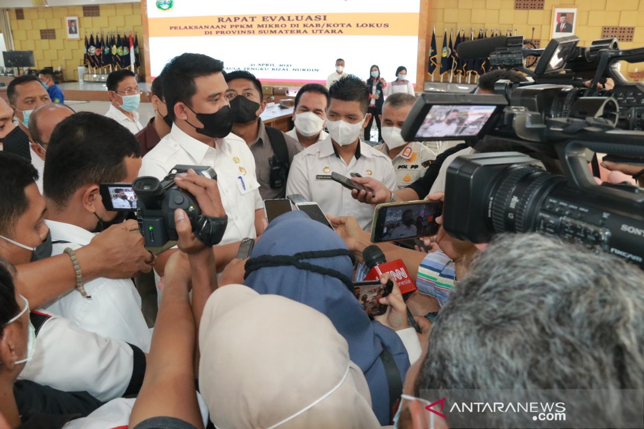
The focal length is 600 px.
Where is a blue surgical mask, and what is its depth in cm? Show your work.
Location: (30, 334)
Edge pixels: (21, 295), (29, 360)
Apparent span = sqrt((29 - 21)^2 + (360 - 295)^2) = 65 px
Real span: about 9.1 cm
Depth = focal length * real span / apparent span = 600 * 9.1 / 65 = 84.0 cm
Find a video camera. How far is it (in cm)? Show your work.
Location: (163, 207)
Edge pixels: (99, 190), (226, 223)
Apparent span = sqrt((226 - 99)^2 + (223 - 190)^2) = 131 px
Real span: about 20.3 cm
Depth = focal length * real span / apparent span = 600 * 20.3 / 131 = 93.0 cm
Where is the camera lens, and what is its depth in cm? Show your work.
Location: (520, 197)
Edge pixels: (495, 230), (542, 169)
Apparent span = sqrt((542 - 495)^2 + (230 - 169)^2) = 77 px
Real span: about 9.1 cm
Depth = focal length * real span / apparent span = 600 * 9.1 / 77 = 70.9 cm
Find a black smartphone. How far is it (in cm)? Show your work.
Location: (405, 220)
Edge pixels: (371, 227), (441, 213)
Apparent span = sqrt((441 - 371)^2 + (227 - 213)^2) = 71 px
Real span: about 12.5 cm
Depth = focal length * real span / apparent span = 600 * 12.5 / 71 = 105.6 cm
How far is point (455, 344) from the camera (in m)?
0.540
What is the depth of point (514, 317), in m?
0.524
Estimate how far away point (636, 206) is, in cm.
61.6
